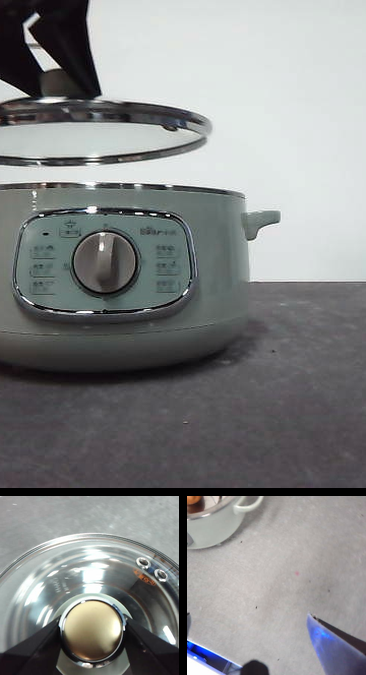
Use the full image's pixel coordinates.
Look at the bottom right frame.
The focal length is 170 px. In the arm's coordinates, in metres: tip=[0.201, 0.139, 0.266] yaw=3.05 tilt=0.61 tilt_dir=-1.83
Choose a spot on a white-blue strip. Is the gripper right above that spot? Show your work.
White-blue strip: at (191, 665)
Going straight down, the gripper lands at: (237, 621)
Gap right in the picture: about -0.029 m
Gap up in the picture: about -0.018 m
Picture right, in the arm's axes = (cos(yaw), sin(yaw)) = (cos(3.05), sin(3.05)) = (-0.996, 0.091)
Picture up, in the arm's axes = (-sin(yaw), cos(yaw)) = (-0.091, -0.996)
Move = gap right * picture right + gap up * picture up = -0.029 * (-0.996, 0.091) + (-0.018) * (-0.091, -0.996) = (0.031, 0.015) m
Target = tip + move = (0.201, 0.139) + (0.031, 0.015) = (0.232, 0.154) m
Distance to move = sqrt(0.031^2 + 0.015^2) = 0.034 m
Lined up (within 0.02 m)? 0.034 >= 0.02, so no
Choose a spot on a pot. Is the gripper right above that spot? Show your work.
Pot: at (193, 527)
Going straight down, the gripper lands at: (237, 621)
Gap right in the picture: about -0.085 m
Gap up in the picture: about 0.159 m
Picture right, in the arm's axes = (cos(yaw), sin(yaw)) = (cos(3.05), sin(3.05)) = (-0.996, 0.091)
Picture up, in the arm's axes = (-sin(yaw), cos(yaw)) = (-0.091, -0.996)
Move = gap right * picture right + gap up * picture up = -0.085 * (-0.996, 0.091) + 0.159 * (-0.091, -0.996) = (0.070, -0.166) m
Target = tip + move = (0.201, 0.139) + (0.070, -0.166) = (0.271, -0.027) m
Distance to move = sqrt(0.070^2 + (-0.166)^2) = 0.180 m
Lined up (within 0.02 m)? 0.180 >= 0.02, so no
